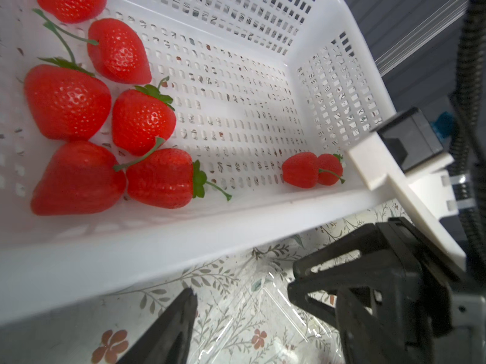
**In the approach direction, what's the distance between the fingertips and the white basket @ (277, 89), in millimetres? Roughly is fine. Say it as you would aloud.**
Two hundred sixty-two millimetres

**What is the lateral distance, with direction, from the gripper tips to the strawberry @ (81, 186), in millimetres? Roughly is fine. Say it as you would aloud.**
Ninety-eight millimetres to the left

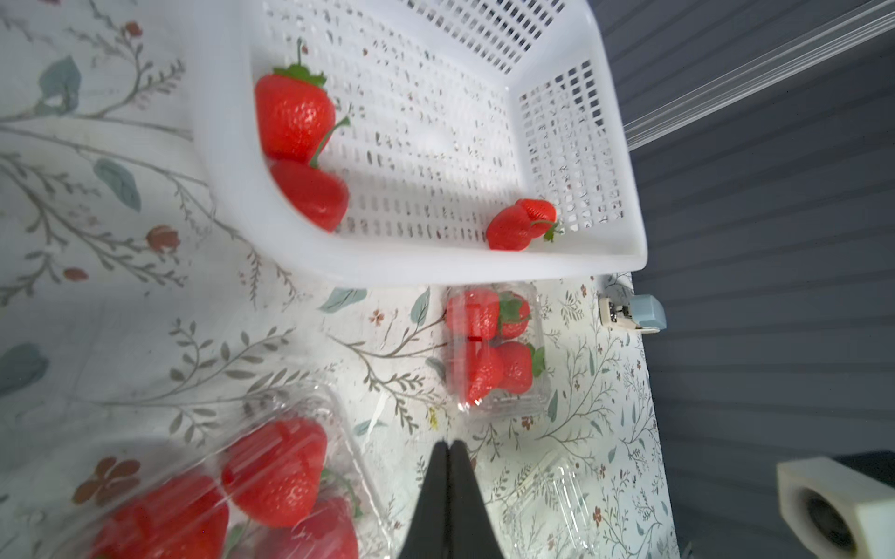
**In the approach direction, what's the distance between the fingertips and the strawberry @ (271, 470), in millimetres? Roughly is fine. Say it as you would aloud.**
Nineteen millimetres

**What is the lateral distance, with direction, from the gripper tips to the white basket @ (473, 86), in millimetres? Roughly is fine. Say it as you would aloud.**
Twenty-eight millimetres to the right

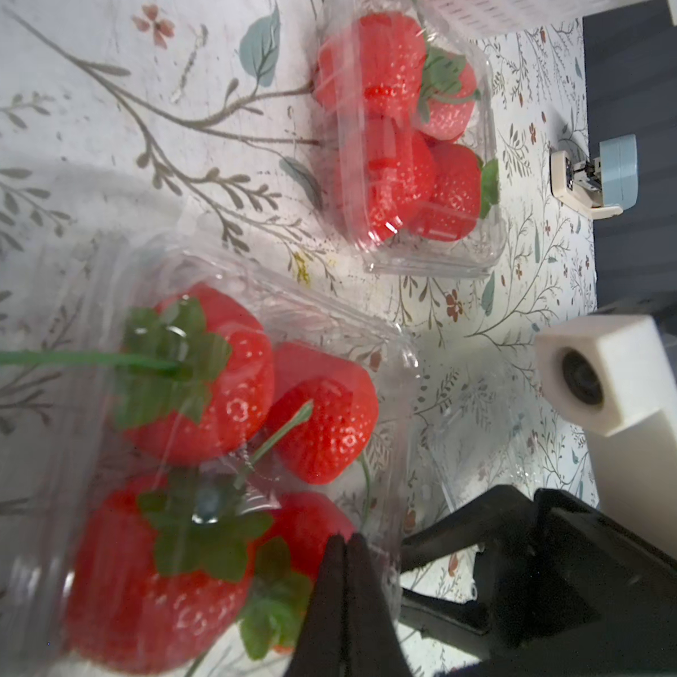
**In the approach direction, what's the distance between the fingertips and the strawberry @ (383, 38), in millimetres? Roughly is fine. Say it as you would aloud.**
Ninety-five millimetres

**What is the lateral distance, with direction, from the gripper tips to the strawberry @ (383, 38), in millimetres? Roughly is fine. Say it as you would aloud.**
Fourteen millimetres to the right

